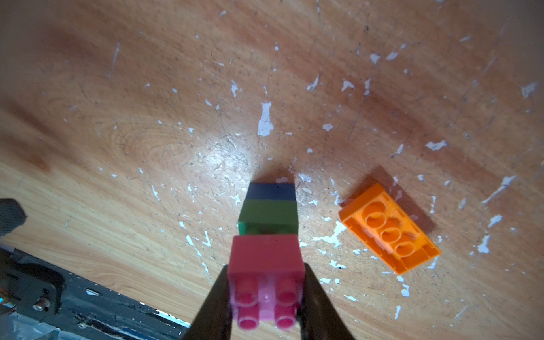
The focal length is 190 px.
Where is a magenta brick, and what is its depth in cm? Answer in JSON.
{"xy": [266, 255], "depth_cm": 8.0}
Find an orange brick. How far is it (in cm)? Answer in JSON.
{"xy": [388, 229], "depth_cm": 12.4}
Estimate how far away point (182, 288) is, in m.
0.19
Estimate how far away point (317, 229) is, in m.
0.14
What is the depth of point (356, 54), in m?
0.10
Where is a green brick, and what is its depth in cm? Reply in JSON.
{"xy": [267, 217], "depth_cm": 9.9}
